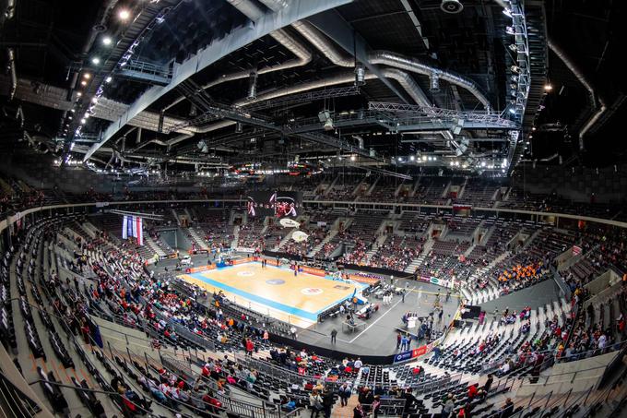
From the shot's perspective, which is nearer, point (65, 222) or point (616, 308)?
point (616, 308)

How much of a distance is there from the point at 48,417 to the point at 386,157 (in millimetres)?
34872

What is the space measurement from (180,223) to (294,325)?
116ft

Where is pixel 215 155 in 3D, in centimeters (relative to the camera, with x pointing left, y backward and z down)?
(1100, -3881, -599)

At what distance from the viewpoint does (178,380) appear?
37.9 ft

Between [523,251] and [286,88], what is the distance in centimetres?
2636

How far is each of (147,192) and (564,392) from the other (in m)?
55.9

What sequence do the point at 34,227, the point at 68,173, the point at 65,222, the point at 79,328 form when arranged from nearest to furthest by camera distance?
the point at 79,328 → the point at 34,227 → the point at 65,222 → the point at 68,173

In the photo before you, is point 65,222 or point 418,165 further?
point 418,165

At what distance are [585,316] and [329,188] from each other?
43.5m

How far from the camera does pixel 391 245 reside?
4116 cm

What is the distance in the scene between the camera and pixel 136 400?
25.6 feet

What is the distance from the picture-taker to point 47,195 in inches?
1454

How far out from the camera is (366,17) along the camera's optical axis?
12297mm

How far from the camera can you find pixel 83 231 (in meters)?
36.3

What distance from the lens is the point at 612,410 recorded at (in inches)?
270

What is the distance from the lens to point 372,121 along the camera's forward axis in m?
18.5

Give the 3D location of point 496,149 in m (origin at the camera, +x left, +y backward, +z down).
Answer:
(-15.70, -29.72, -5.14)

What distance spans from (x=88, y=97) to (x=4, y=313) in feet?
34.5

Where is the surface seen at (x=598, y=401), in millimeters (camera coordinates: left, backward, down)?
(-6385, -7750, 4312)

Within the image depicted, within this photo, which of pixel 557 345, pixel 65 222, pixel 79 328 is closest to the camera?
pixel 79 328

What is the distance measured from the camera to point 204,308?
78.5 ft

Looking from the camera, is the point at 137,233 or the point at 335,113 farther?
the point at 137,233
